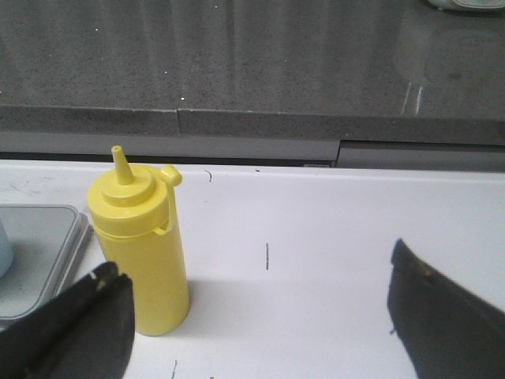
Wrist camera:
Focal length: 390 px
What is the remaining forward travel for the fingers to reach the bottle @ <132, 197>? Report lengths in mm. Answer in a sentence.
The along-axis distance from the fingertips to the bottle @ <132, 197> works out to 152 mm.
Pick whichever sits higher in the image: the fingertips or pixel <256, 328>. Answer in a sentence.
The fingertips are higher in the image.
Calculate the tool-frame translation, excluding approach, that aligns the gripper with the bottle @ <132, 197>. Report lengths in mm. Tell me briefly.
It's 86 mm to the left and 36 mm down.
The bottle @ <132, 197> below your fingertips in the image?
No.
